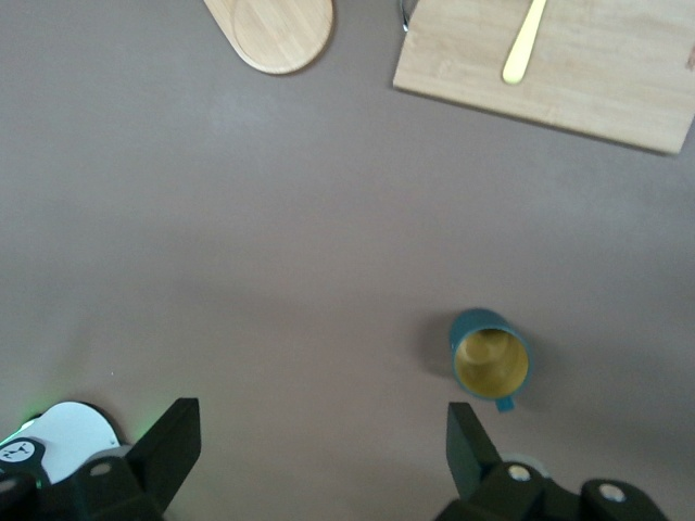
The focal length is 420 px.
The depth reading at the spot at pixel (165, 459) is 5 inches.
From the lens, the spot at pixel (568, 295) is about 20 inches away.
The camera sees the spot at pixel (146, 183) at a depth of 23 inches.
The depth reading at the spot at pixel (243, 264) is 23 inches.
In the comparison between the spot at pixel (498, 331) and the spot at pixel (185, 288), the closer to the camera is the spot at pixel (498, 331).
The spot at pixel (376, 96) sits 20 inches from the camera.
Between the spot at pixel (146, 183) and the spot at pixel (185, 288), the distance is 6 inches.
